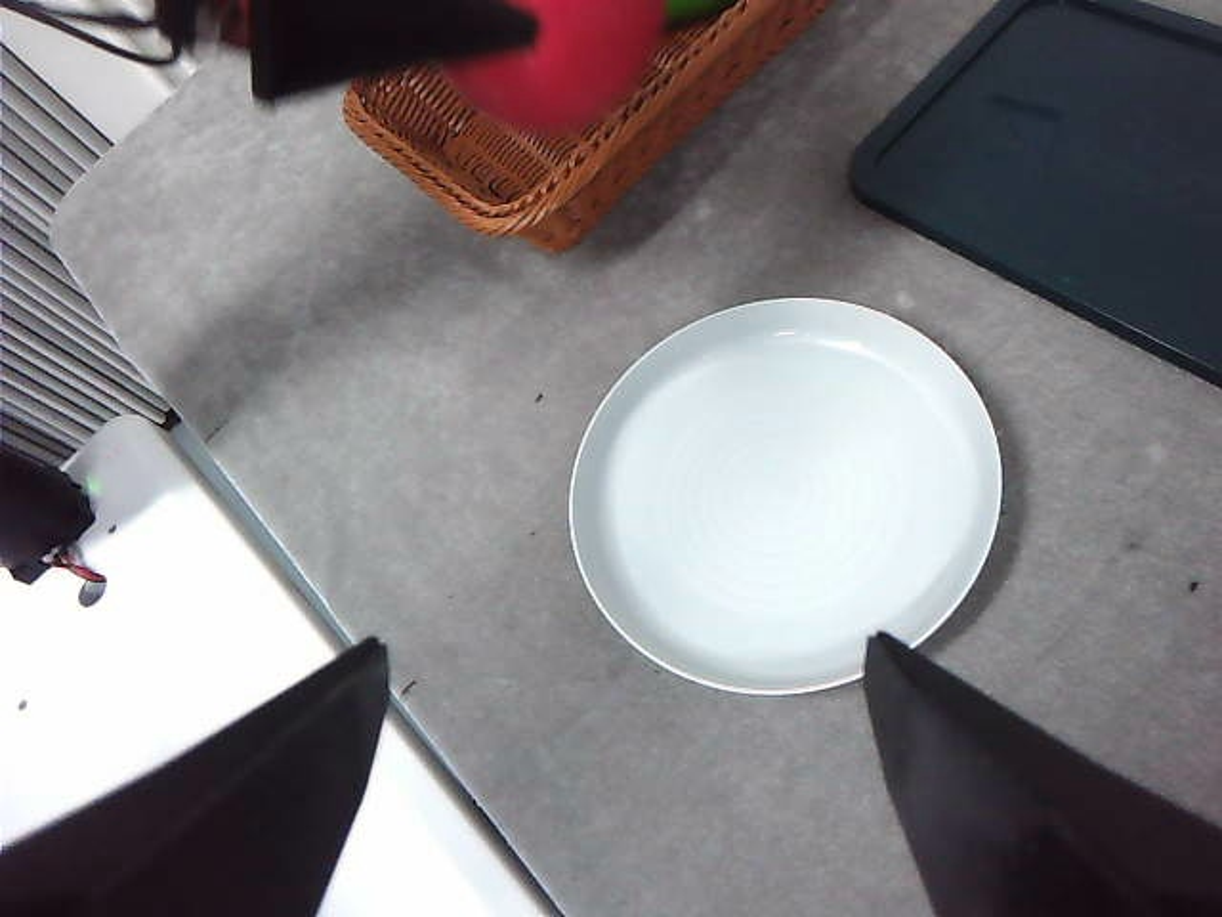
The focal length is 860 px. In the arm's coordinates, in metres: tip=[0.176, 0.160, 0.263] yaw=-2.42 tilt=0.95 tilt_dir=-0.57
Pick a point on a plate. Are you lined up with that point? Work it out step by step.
Plate: at (787, 493)
Where the gripper would land, going straight down: (851, 851)
Offset right in the picture ≈ -0.009 m
Offset up in the picture ≈ 0.145 m
Picture right, in the arm's axes = (cos(yaw), sin(yaw)) = (cos(-2.42), sin(-2.42)) = (-0.751, -0.661)
Picture up, in the arm's axes = (-sin(yaw), cos(yaw)) = (0.661, -0.751)
Move = offset right × picture right + offset up × picture up = -0.009 × (-0.751, -0.661) + 0.145 × (0.661, -0.751) = (0.103, -0.103) m
Target = tip + move = (0.176, 0.160) + (0.103, -0.103) = (0.279, 0.057) m
Distance to move = √(0.103² + (-0.103)²) = 0.146 m
Lined up (within 0.02 m)? 0.146 ≥ 0.02, so no
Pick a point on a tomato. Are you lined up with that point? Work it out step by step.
Tomato: at (575, 58)
Where the gripper would land, going straight down: (851, 851)
Offset right in the picture ≈ -0.039 m
Offset up in the picture ≈ 0.221 m
Picture right, in the arm's axes = (cos(yaw), sin(yaw)) = (cos(-2.42), sin(-2.42)) = (-0.751, -0.661)
Picture up, in the arm's axes = (-sin(yaw), cos(yaw)) = (0.661, -0.751)
Move = offset right × picture right + offset up × picture up = -0.039 × (-0.751, -0.661) + 0.221 × (0.661, -0.751) = (0.175, -0.140) m
Target = tip + move = (0.176, 0.160) + (0.175, -0.140) = (0.351, 0.020) m
Distance to move = √(0.175² + (-0.140)²) = 0.224 m
Lined up (within 0.02 m)? 0.224 ≥ 0.02, so no
